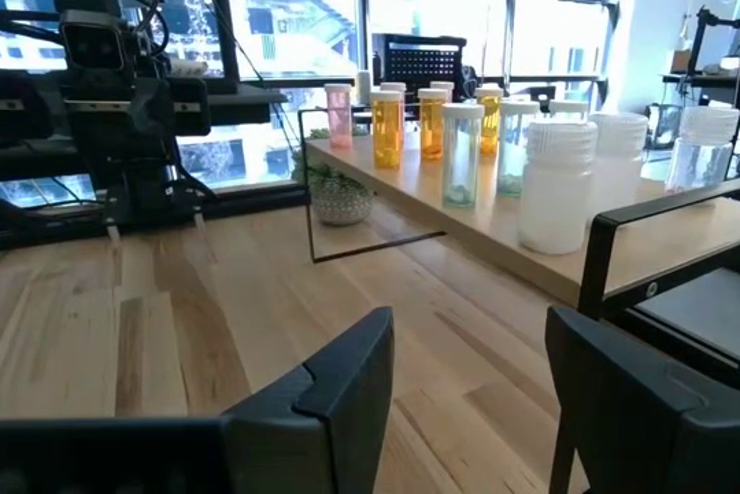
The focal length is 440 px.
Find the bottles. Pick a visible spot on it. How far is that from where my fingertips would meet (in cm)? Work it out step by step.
Where the fingertips would meet: pixel (477, 322), depth ≈ 10.9 cm
Bottles: pixel (461, 143), depth ≈ 27.0 cm
Forward = object depth - fingertip depth = 27.0 - 10.9 = 16.1 cm
Right of the fingertips ≈ 0.6 cm
Down from the fingertips ≈ -8.2 cm
Total distance = sqrt(forward^2 + right^2 + down^2) = sqrt(16.1^2 + 0.6^2 + (-8.2)^2) = 18.1 cm
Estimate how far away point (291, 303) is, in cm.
45.6
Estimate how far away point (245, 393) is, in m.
0.334
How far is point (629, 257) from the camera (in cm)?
21.8
